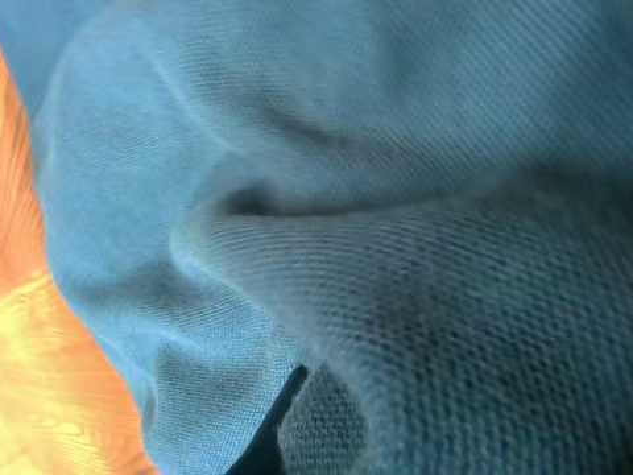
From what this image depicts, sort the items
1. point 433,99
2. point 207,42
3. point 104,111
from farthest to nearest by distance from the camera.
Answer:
point 104,111 → point 207,42 → point 433,99

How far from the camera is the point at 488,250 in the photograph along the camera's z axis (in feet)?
0.224

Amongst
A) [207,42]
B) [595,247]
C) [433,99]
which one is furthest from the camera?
[207,42]

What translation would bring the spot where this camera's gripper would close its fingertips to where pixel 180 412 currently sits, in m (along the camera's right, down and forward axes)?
(-0.045, 0.021, 0.041)

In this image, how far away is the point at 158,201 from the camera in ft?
0.444

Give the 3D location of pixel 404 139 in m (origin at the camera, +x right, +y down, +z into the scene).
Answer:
(0.018, -0.021, 0.090)

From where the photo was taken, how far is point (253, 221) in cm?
9.8

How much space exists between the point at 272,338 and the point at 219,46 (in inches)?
2.97

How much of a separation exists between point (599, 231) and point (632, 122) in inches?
0.81

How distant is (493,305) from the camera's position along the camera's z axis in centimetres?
6.6

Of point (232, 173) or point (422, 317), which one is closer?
point (422, 317)

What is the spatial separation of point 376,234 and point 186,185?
7.2cm

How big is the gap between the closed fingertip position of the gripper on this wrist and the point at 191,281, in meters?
0.056

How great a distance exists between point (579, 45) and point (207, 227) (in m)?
0.085

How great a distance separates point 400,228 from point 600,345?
3.4 centimetres

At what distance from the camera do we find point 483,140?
8.1cm

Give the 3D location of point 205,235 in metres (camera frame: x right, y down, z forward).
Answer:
(-0.027, 0.000, 0.106)

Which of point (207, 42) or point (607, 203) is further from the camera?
point (207, 42)

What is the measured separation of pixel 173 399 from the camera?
138mm

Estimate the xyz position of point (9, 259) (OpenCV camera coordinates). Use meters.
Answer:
(-0.294, 0.021, 0.412)

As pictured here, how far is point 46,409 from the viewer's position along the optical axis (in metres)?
0.530

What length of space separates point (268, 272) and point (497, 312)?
4.5 cm

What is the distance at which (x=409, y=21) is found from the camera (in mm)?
86

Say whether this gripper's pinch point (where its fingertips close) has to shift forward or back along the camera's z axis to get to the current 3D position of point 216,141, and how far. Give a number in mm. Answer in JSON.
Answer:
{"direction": "forward", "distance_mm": 22}

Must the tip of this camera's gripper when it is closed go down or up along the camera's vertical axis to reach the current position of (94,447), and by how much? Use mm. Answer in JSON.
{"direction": "down", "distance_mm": 188}

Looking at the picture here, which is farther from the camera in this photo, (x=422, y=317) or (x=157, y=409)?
(x=157, y=409)

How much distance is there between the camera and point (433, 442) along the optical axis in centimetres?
6.1
